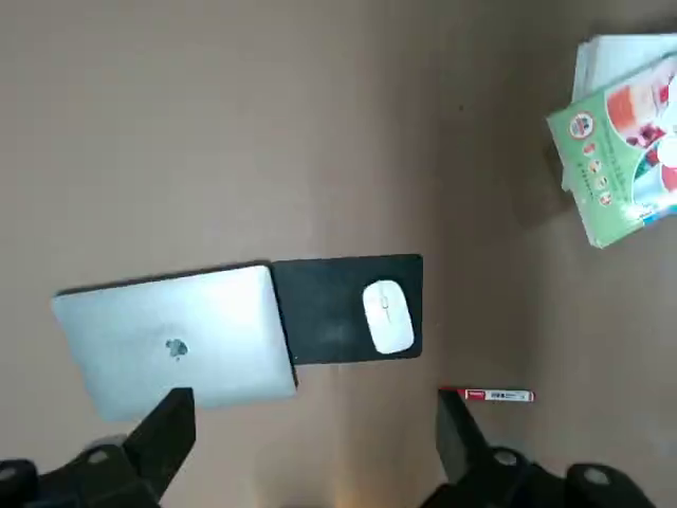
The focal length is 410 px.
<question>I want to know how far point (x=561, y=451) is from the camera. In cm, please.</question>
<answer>67.0 cm</answer>
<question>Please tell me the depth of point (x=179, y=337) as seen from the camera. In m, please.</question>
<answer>0.578 m</answer>
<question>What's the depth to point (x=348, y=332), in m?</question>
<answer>0.594 m</answer>
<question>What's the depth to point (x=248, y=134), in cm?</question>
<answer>51.1 cm</answer>
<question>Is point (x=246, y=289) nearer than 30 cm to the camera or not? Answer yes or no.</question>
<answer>no</answer>
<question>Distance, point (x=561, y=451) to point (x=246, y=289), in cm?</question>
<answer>57.3 cm</answer>
